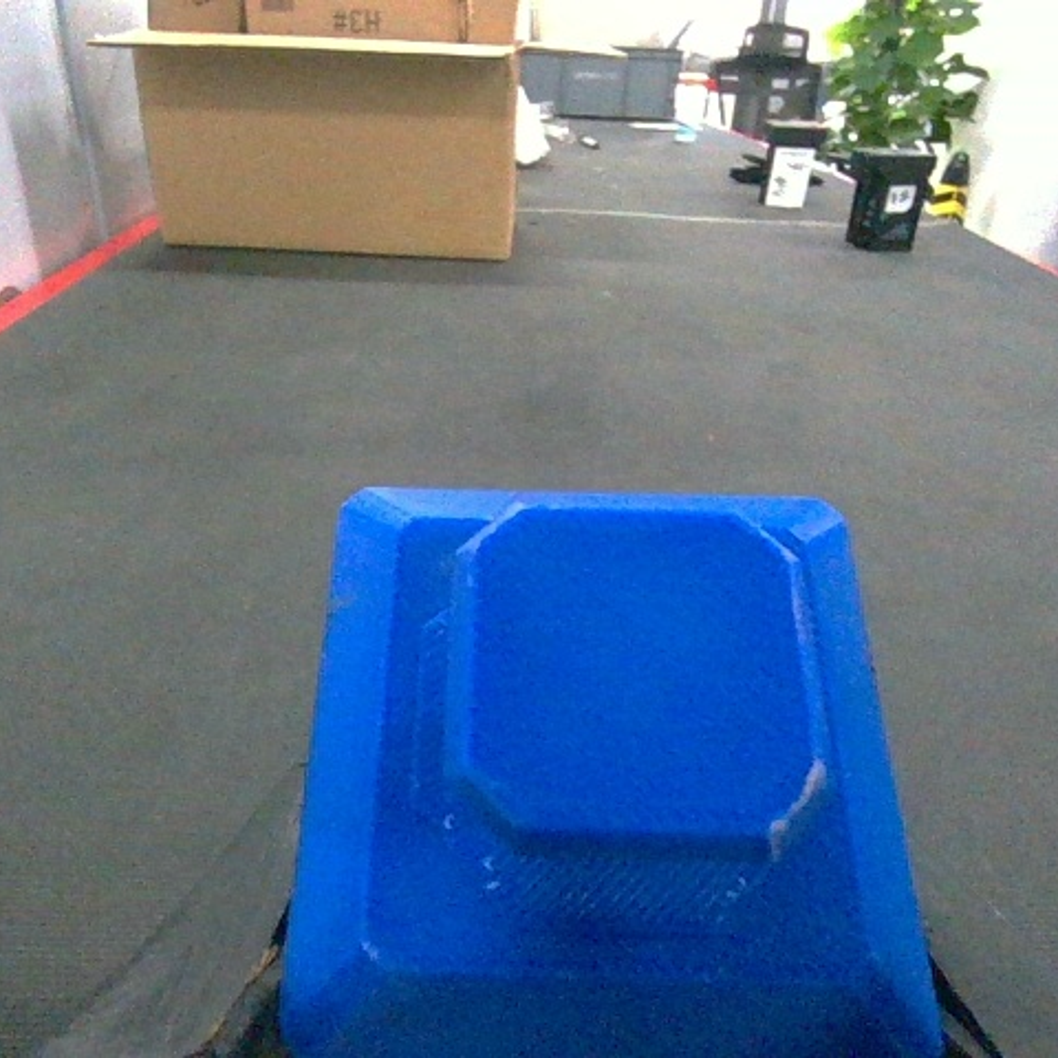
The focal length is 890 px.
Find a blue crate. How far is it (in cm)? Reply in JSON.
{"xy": [602, 827], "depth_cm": 6.0}
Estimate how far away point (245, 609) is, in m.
0.49
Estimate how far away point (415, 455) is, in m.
0.66
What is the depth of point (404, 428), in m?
0.70
